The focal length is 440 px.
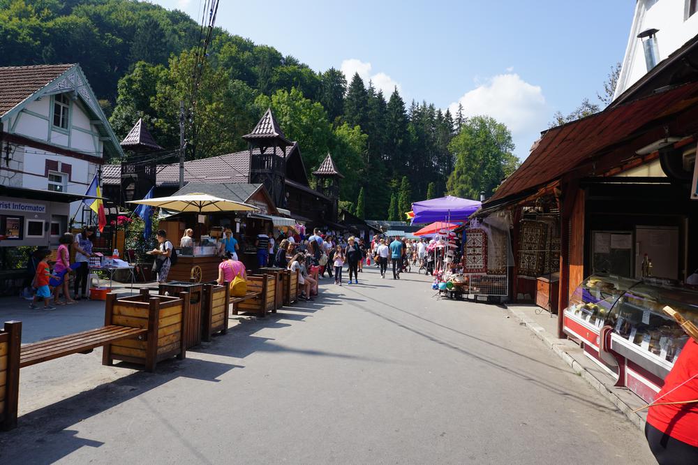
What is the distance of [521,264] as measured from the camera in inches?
528

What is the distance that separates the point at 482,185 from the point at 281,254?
218 feet

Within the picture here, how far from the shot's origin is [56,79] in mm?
17812

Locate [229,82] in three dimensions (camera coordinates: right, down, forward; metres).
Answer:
(-13.68, -17.21, 50.44)

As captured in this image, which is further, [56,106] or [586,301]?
[56,106]

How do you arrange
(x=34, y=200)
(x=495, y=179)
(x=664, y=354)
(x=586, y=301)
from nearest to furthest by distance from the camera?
(x=664, y=354) < (x=586, y=301) < (x=34, y=200) < (x=495, y=179)

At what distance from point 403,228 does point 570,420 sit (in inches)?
2500

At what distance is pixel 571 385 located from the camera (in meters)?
5.78

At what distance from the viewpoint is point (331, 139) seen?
2269 inches

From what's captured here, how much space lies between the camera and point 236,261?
9406 millimetres

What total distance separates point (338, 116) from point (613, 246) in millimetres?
74212

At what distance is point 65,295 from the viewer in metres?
10.4

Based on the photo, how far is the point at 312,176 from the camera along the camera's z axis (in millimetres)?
59469

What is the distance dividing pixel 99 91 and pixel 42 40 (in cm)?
839

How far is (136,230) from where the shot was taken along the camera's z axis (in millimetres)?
16828

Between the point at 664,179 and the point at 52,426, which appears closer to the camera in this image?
the point at 52,426

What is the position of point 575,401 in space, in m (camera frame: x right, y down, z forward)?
(2.66, 1.98, 5.16)

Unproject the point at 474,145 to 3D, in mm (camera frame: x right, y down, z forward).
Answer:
(22024, -15191, 76688)

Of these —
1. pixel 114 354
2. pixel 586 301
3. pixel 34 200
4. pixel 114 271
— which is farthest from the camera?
pixel 114 271

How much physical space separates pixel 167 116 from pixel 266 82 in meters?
30.0

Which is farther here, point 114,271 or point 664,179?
point 114,271

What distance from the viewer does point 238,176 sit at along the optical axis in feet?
102

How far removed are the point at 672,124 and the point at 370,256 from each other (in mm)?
29940
